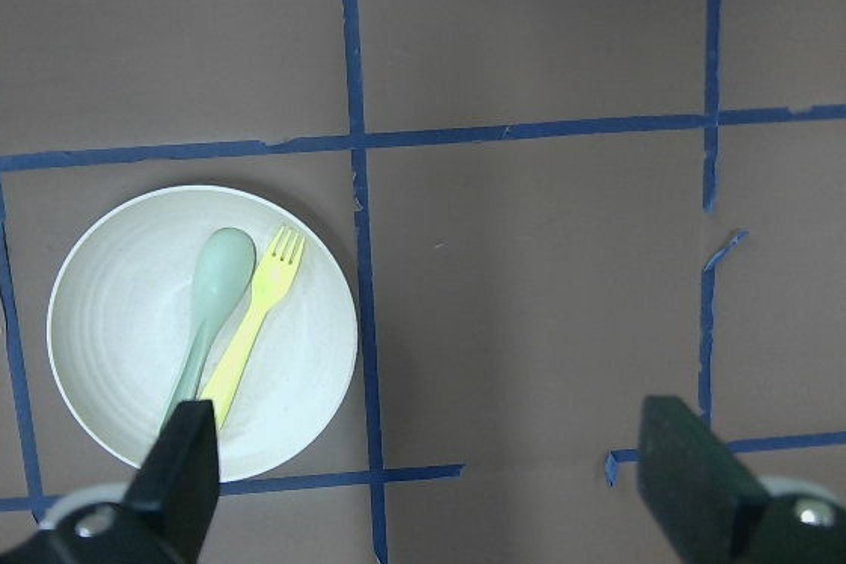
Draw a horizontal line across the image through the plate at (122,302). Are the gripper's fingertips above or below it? Below.
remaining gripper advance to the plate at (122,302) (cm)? 30.2 centimetres.
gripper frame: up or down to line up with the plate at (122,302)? Down.
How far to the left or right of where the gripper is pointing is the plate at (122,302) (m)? 0.187 metres to the left.
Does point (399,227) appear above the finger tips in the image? Yes.
